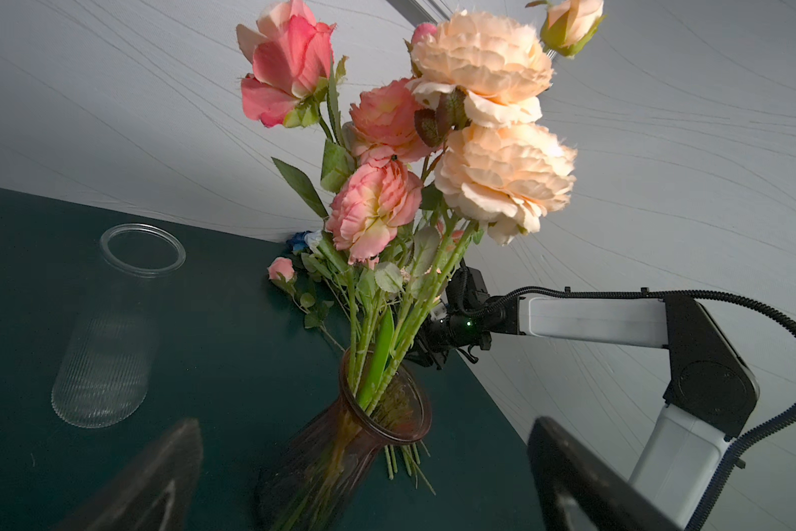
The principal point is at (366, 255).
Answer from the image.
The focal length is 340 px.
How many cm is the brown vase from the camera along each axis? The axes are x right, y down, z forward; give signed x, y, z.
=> (-5.0, 21.1, 32.4)
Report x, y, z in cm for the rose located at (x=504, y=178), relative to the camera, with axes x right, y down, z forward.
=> (7.2, -3.3, 17.0)
